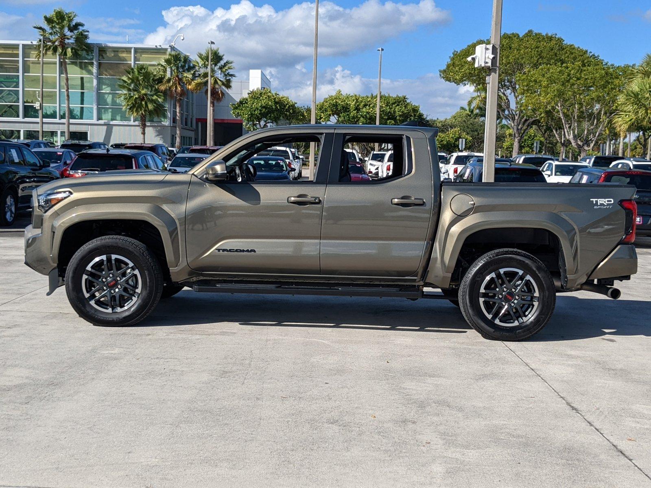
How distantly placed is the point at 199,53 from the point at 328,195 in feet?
202

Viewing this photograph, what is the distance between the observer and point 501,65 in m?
53.6

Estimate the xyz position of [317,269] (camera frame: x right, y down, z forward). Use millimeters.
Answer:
(-72, 238, 7090)

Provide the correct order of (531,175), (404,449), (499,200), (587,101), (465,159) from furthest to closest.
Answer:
(587,101)
(465,159)
(531,175)
(499,200)
(404,449)

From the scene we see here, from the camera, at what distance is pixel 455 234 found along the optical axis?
6.94 metres

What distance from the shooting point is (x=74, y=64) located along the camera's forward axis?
62.1m

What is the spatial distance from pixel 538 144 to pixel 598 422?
1654 inches

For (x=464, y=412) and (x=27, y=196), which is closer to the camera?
(x=464, y=412)

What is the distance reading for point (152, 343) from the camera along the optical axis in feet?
22.1

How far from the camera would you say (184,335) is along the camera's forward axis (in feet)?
23.2

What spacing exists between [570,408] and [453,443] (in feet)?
3.90

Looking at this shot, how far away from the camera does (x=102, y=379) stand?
561cm

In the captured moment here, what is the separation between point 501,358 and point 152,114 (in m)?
56.1

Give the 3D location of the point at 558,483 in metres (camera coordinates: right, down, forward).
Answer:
(1.26, 1.30, 4.04)

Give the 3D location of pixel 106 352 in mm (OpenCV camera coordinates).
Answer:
(-1871, 927, 6379)

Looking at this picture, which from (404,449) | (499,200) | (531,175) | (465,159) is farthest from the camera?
(465,159)

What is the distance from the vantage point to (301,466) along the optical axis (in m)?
4.18

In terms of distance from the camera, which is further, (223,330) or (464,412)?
(223,330)

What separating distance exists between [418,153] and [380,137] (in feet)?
1.55

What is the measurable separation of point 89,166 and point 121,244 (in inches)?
401

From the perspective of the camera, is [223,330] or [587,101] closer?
[223,330]

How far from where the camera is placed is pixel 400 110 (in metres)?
70.9

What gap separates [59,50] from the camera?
59.4m
